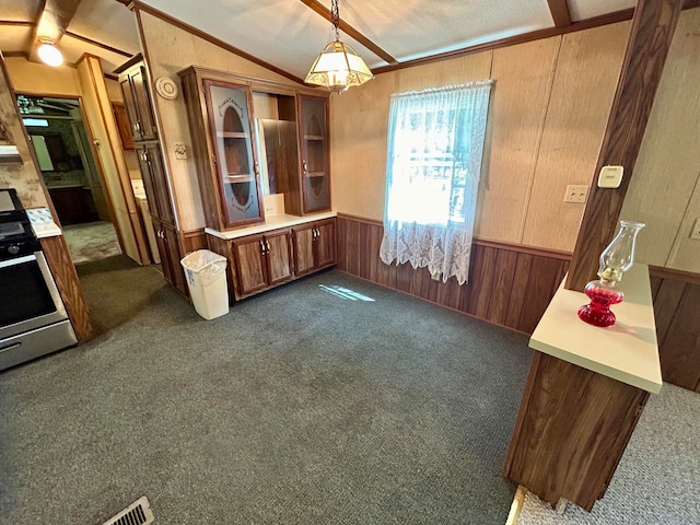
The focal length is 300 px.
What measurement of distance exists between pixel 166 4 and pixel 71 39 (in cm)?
173

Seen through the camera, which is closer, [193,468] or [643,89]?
[643,89]

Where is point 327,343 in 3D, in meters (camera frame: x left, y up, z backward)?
(0.18, -0.66, -2.40)

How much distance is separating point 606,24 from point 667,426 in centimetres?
236

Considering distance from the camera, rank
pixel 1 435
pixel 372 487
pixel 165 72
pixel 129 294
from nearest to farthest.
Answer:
pixel 372 487 < pixel 1 435 < pixel 165 72 < pixel 129 294

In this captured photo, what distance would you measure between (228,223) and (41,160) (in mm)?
6501

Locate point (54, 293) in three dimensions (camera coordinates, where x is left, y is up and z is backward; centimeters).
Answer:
(214, -23, -213)

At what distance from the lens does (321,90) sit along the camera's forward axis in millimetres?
3232

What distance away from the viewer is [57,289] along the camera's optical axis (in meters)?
2.16

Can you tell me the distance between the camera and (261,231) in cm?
294

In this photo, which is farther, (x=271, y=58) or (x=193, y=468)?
(x=271, y=58)

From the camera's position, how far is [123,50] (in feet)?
10.4

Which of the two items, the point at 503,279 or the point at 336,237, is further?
the point at 336,237

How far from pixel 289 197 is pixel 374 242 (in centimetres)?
115

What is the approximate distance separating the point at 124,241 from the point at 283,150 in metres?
2.88

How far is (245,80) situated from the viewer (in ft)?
8.55

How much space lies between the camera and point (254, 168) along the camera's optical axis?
9.51 ft

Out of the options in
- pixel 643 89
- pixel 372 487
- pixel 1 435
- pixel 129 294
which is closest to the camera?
pixel 643 89

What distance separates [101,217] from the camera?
666 centimetres

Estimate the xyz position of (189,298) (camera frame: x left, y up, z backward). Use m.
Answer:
(1.66, -0.37, -3.05)

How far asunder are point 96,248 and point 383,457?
5451mm

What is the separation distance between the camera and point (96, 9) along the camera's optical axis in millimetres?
2395

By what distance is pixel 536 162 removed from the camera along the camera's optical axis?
2174 mm
